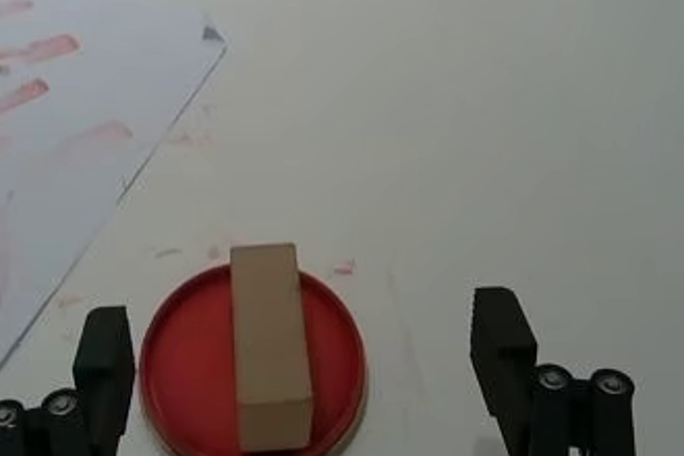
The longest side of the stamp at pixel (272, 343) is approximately 57 millimetres.
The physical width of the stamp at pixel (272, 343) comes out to 20 millimetres.
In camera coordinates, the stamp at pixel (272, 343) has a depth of 223 millimetres.
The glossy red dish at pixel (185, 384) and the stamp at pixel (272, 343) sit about 37 millimetres from each other.
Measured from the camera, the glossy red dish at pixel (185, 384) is 242 millimetres away.
